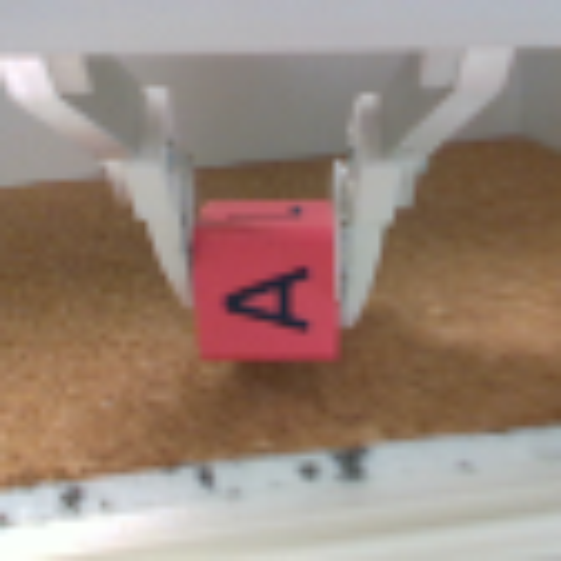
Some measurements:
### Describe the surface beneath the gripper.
It is a brown, speckled surface that looks like cork.

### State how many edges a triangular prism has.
A triangular prism has nine edges.

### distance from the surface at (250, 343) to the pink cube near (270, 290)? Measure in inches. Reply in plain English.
The distance from the surface at (250, 343) to the pink cube near (270, 290) is 0.7 inches.

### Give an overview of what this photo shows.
A pale two-fingered gripper holds a red block with a black letter A on its front, turned on its side. Below it is a brown speckled surface, with a pale wall behind and a whitish edge with dark marks in the foreground.

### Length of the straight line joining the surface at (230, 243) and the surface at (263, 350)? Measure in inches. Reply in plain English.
The vector from the surface at (230, 243) to the surface at (263, 350) has a length of 1.2 inches.

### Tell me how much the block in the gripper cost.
I can't tell what the block cost from the photo.

